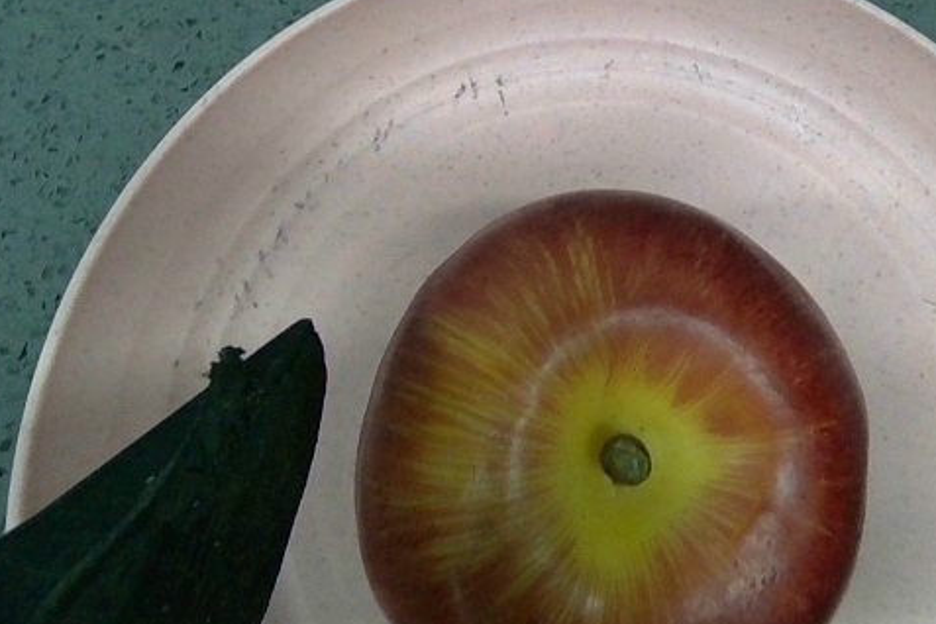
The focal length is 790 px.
Q: Would you need to add to the apple's x-coordinate to reach the centre's x?
A: no
Q: Which half, bottom or top, does the apple occupy after the frame is given a three-quarter turn anticlockwise?
A: bottom
